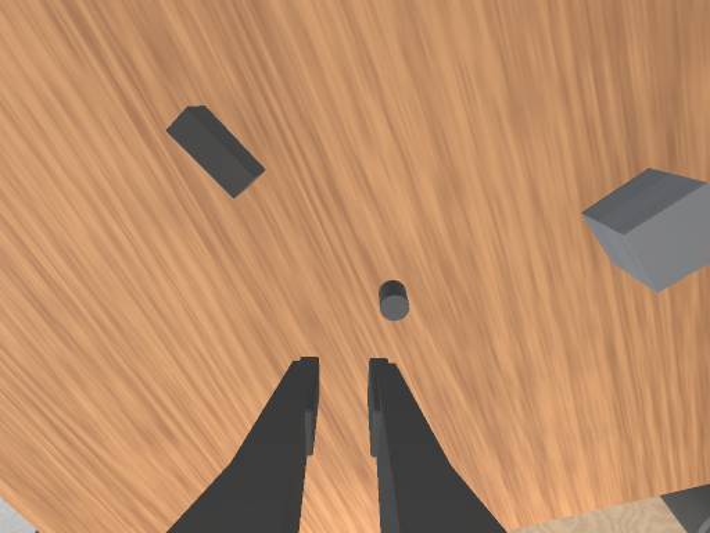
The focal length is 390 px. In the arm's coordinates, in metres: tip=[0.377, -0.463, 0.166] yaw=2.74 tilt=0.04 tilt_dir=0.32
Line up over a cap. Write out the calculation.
Cap: at (393, 300)
Spot straight below the gripper: (354, 234)
Gap right in the image ≈ 0.029 m
Gap up in the image ≈ -0.037 m
Image right, in the arm's axes = (cos(yaw), sin(yaw)) = (cos(2.74), sin(2.74)) = (-0.920, 0.391)
Image up, in the arm's axes = (-sin(yaw), cos(yaw)) = (-0.391, -0.920)
Move = gap right × image right + gap up × image up = 0.029 × (-0.920, 0.391) + (-0.037) × (-0.391, -0.920) = (-0.012, 0.045) m
Target = tip + move = (0.377, -0.463) + (-0.012, 0.045) = (0.365, -0.418) m
Distance to move = √((-0.012)² + 0.045²) = 0.047 m
Already lined up (within 0.02 m)? 0.047 ≥ 0.02, so no
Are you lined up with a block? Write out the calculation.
Block: at (215, 149)
Spot straight below the gripper: (354, 234)
Gap right in the image ≈ -0.080 m
Gap up in the image ≈ 0.058 m
Image right, in the arm's axes = (cos(yaw), sin(yaw)) = (cos(2.74), sin(2.74)) = (-0.920, 0.391)
Image up, in the arm's axes = (-sin(yaw), cos(yaw)) = (-0.391, -0.920)
Move = gap right × image right + gap up × image up = -0.080 × (-0.920, 0.391) + 0.058 × (-0.391, -0.920) = (0.051, -0.085) m
Target = tip + move = (0.377, -0.463) + (0.051, -0.085) = (0.428, -0.548) m
Distance to move = √(0.051² + (-0.085)²) = 0.099 m
Lined up (within 0.02 m)? 0.099 ≥ 0.02, so no
